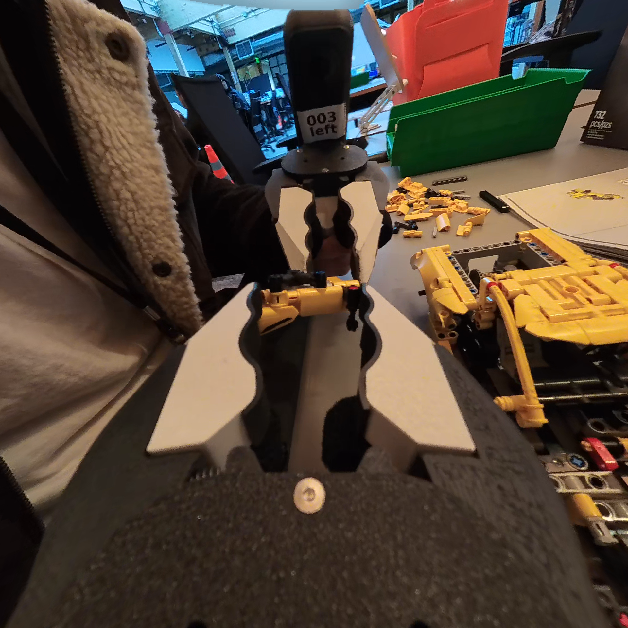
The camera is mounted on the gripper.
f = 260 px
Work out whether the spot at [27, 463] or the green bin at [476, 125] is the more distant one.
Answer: The green bin at [476, 125]
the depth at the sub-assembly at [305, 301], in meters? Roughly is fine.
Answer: About 0.14 m
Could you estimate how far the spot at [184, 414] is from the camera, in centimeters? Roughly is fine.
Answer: About 7 cm
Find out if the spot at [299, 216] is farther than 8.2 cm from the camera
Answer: Yes
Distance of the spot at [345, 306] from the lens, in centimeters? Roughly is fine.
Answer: About 15 cm
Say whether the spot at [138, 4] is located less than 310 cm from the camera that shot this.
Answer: No
